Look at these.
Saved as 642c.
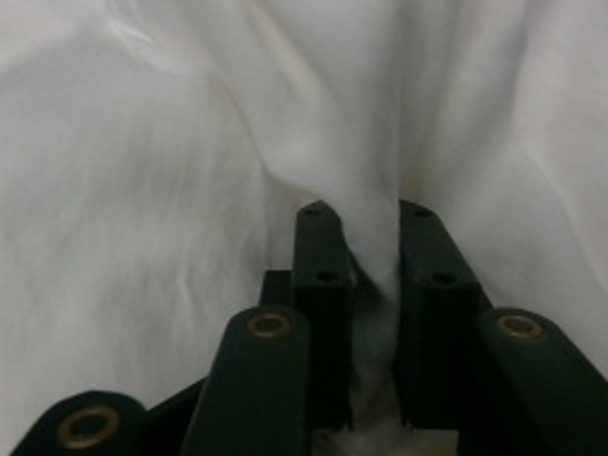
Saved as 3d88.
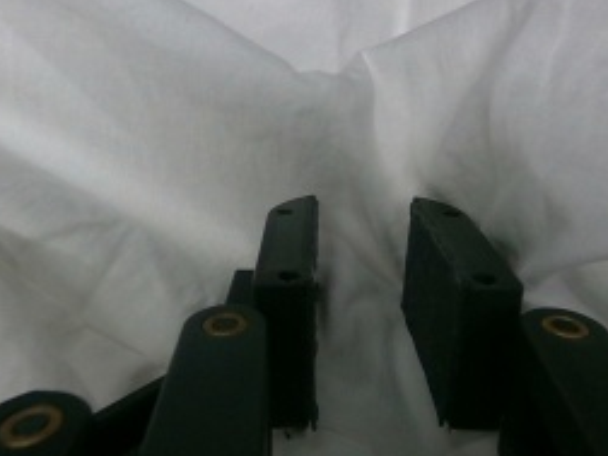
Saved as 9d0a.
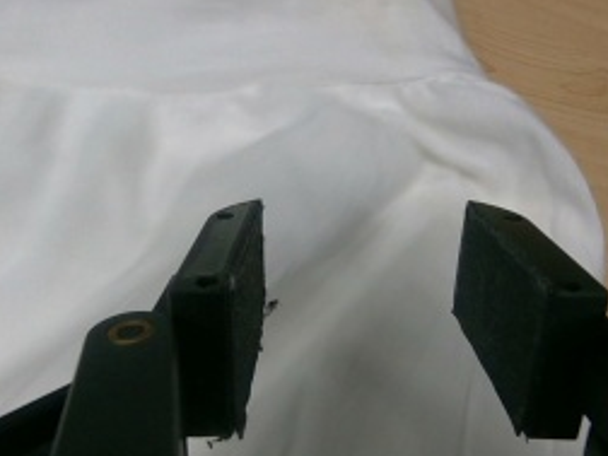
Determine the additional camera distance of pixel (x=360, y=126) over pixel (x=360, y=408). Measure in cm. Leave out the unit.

4.7

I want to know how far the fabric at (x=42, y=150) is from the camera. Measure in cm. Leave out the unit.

18.7

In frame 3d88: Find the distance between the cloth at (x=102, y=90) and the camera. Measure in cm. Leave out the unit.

13.2

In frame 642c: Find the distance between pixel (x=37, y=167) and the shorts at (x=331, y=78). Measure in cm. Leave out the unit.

9.3

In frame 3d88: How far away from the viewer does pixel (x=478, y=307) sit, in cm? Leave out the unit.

7.4

